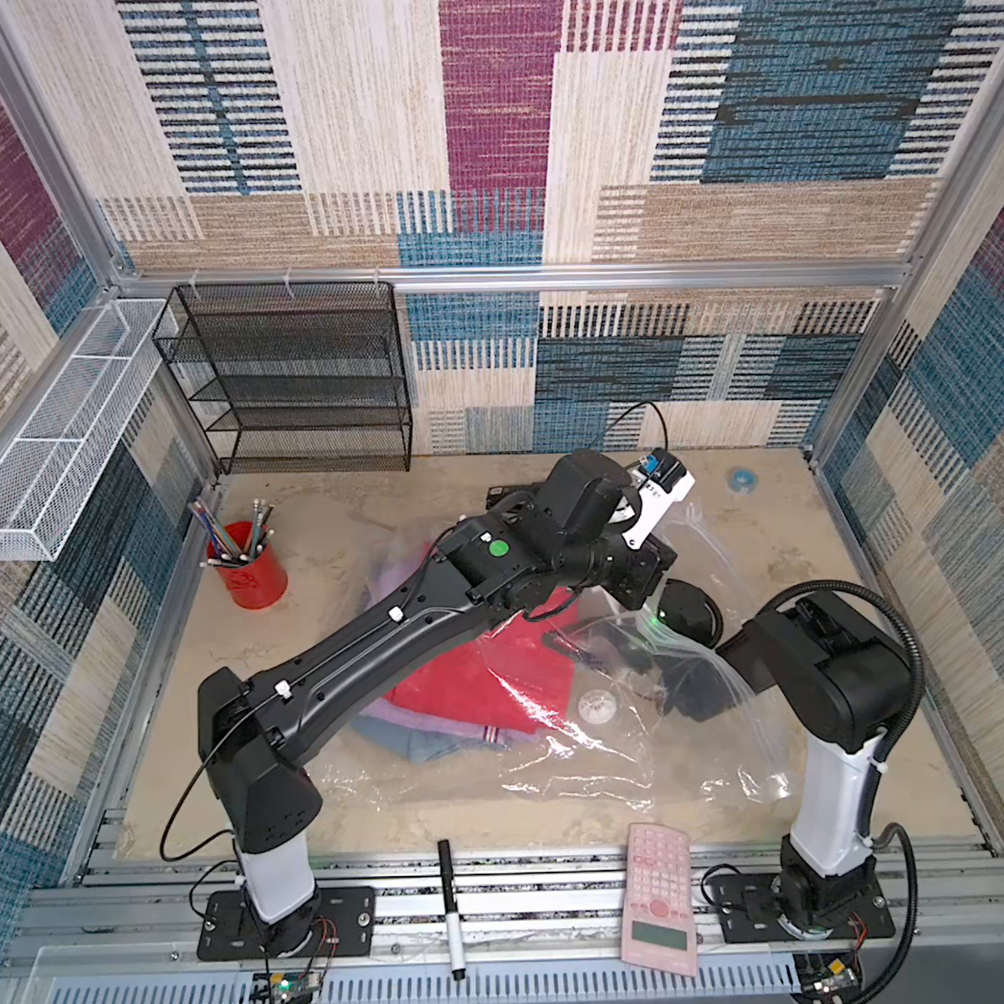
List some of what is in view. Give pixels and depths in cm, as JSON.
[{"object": "pink calculator", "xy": [658, 866], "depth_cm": 77.4}, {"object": "red pen cup", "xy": [259, 584], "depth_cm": 98.6}, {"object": "blue tape roll", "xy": [743, 481], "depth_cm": 118.5}, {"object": "pens in cup", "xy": [258, 532], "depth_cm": 94.0}]
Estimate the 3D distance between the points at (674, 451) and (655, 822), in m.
0.697
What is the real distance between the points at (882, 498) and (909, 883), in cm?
60.2
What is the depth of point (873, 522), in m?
1.109
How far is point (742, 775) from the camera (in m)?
0.698
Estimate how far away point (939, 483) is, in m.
0.938
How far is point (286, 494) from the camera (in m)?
1.192
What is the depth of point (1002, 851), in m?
0.840
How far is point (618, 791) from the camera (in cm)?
76.1
